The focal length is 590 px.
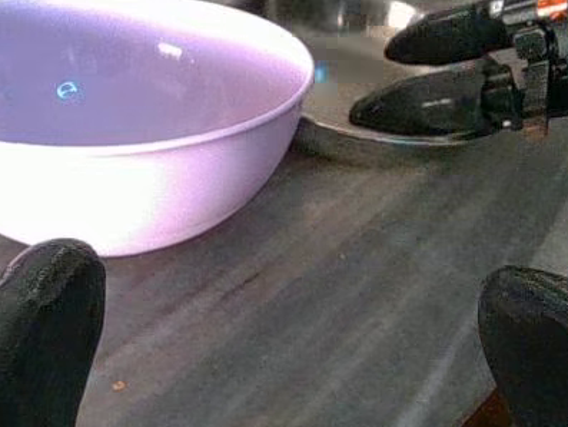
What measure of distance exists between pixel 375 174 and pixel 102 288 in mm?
182

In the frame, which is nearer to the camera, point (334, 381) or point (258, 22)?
point (334, 381)

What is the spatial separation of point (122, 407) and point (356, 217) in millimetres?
122

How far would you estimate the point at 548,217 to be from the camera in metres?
0.248

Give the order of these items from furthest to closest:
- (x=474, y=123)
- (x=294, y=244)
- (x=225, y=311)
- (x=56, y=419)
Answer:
(x=474, y=123) → (x=294, y=244) → (x=225, y=311) → (x=56, y=419)

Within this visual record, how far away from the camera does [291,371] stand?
16.6 centimetres

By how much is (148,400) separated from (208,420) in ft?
0.057

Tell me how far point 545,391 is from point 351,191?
172 mm

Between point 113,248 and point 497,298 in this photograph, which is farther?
point 113,248

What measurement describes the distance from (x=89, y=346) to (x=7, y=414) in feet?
0.100

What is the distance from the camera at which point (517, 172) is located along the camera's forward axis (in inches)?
10.89

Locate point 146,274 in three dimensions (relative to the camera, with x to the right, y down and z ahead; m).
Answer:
(-0.046, 0.021, 0.193)

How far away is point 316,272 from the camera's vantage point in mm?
203

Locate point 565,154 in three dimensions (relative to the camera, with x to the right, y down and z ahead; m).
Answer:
(0.142, -0.030, 0.301)

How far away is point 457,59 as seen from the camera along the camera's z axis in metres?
0.296

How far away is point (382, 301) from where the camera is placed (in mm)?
194

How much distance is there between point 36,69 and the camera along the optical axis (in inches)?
9.29

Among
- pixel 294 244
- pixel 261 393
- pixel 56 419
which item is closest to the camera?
pixel 56 419

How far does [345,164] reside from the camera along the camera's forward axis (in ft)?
0.877

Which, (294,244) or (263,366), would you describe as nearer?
(263,366)

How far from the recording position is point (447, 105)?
25.9 centimetres

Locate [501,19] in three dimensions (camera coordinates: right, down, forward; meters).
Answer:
(0.093, -0.083, 0.258)

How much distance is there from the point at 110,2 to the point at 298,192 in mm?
115
